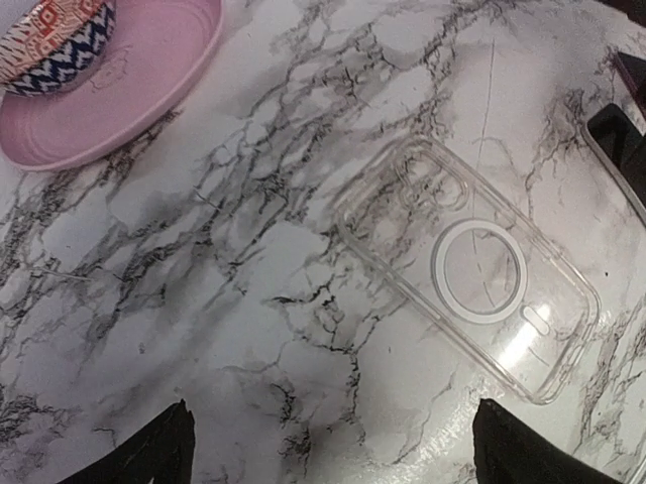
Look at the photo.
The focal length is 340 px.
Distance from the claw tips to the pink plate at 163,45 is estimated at 263 mm.
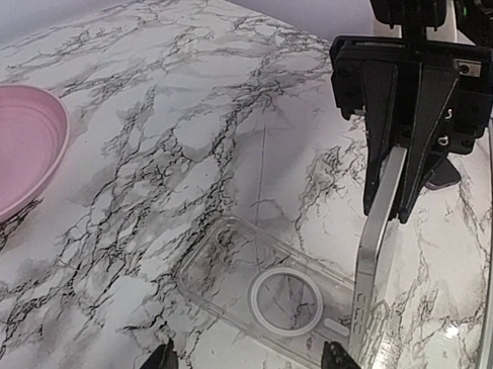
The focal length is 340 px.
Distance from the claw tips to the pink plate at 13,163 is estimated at 287 mm.
